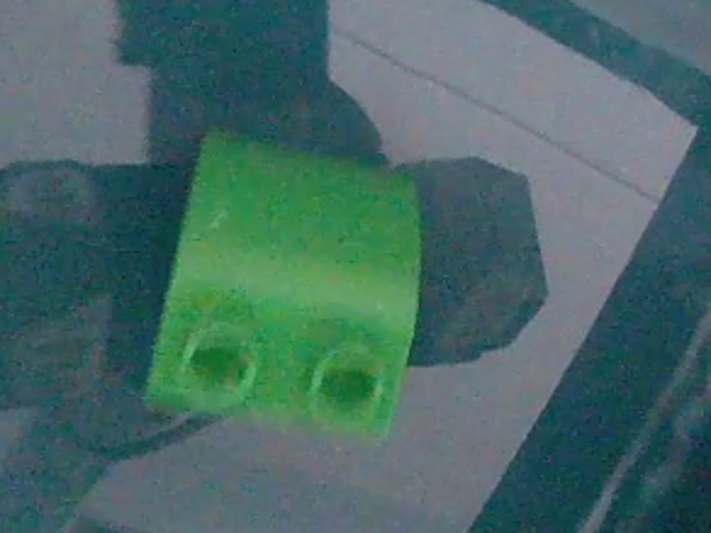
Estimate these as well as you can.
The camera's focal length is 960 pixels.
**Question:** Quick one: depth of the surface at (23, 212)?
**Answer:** I'd say 14.3 centimetres.

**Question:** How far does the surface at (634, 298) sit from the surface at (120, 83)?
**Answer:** It comes to 8.9 centimetres.

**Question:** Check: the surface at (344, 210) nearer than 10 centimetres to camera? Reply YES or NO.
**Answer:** NO

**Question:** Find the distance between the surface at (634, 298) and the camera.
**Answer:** Close to 15.8 centimetres.

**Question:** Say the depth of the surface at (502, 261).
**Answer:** Approximately 15.4 centimetres.

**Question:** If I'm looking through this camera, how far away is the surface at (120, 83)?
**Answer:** Its depth is about 13.9 centimetres.

